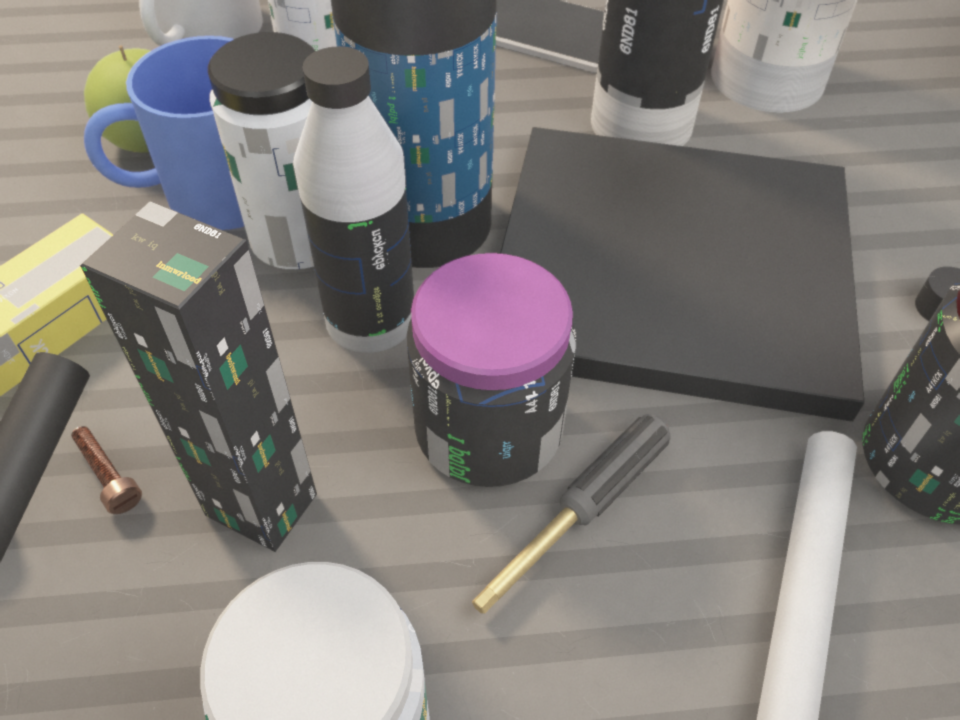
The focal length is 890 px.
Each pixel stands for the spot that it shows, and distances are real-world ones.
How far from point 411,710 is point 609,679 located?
0.409 ft

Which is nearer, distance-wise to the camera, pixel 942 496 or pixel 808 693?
pixel 808 693

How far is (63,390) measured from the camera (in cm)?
34.0

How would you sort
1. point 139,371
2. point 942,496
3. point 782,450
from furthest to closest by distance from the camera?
point 782,450, point 942,496, point 139,371

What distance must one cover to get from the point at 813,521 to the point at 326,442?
0.257m

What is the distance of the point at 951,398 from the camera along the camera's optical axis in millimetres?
403

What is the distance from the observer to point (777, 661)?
397 mm

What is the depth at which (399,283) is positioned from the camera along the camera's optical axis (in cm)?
49.7

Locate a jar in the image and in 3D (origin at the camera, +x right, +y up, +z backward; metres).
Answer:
(264,138), at (-0.117, 0.120, -0.481)

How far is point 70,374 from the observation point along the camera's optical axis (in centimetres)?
34.3

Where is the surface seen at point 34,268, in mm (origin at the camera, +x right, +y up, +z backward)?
(-260, 53, -517)

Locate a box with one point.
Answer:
[697, 269]

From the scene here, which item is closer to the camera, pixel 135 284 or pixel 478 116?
pixel 135 284

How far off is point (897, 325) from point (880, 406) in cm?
10.1

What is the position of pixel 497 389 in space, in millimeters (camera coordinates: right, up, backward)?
(8, -13, -404)

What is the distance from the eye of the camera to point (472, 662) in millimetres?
416

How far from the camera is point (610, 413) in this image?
0.503 meters

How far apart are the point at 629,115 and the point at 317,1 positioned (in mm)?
238

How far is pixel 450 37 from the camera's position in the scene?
0.447m
